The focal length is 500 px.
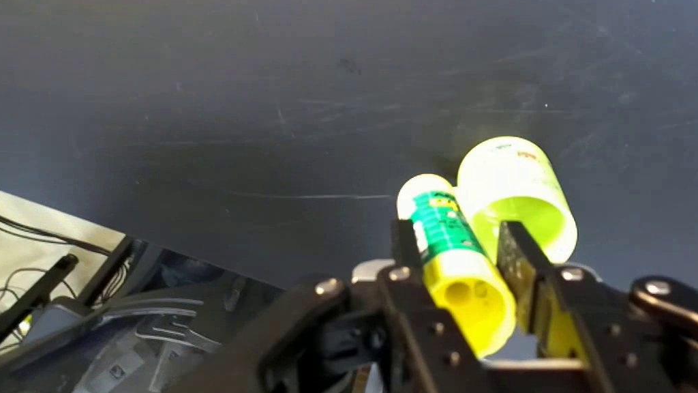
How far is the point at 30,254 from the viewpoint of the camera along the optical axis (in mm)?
1733

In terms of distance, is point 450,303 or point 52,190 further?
point 52,190

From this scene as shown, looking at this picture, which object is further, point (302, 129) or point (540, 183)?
point (302, 129)

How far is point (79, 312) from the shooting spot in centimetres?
80.6

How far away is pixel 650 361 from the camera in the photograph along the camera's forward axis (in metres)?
0.086

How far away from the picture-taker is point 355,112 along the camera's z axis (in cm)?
44.8

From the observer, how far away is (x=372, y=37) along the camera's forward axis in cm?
41.2

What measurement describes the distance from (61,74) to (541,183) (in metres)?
0.437

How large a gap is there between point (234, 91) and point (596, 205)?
0.349 m

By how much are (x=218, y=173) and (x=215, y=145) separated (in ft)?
0.102

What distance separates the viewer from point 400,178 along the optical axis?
0.476 metres

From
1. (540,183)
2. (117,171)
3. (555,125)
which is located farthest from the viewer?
(117,171)

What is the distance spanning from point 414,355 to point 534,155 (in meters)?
0.356

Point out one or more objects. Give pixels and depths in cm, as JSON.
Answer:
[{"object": "mug", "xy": [507, 165], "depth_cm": 39.2}]

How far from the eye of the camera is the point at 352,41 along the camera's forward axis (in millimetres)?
416

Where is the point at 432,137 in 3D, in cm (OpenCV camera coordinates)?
(7.6, -5.3, 44.8)

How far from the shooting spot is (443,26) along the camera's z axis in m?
0.398

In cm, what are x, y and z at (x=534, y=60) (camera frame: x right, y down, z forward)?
(15.0, -11.0, 39.9)
